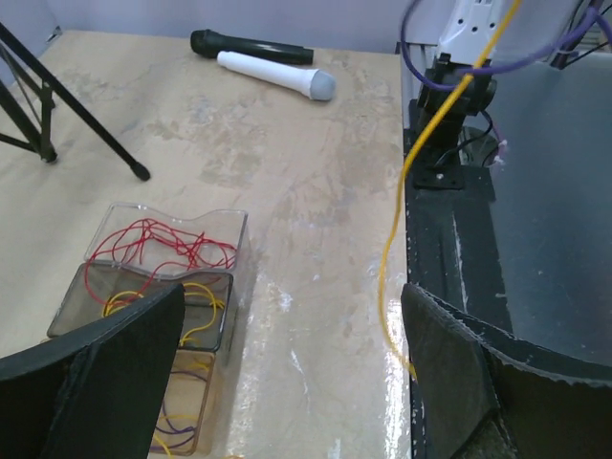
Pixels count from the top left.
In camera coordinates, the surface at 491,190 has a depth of 0.522 m.
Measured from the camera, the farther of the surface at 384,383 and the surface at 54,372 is the surface at 384,383.
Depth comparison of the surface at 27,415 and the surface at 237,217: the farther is the surface at 237,217.
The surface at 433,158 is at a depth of 0.550 m.
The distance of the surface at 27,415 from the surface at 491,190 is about 0.556 m.
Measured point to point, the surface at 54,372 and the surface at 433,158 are 0.548 m apart.
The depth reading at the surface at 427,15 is 0.701 m.
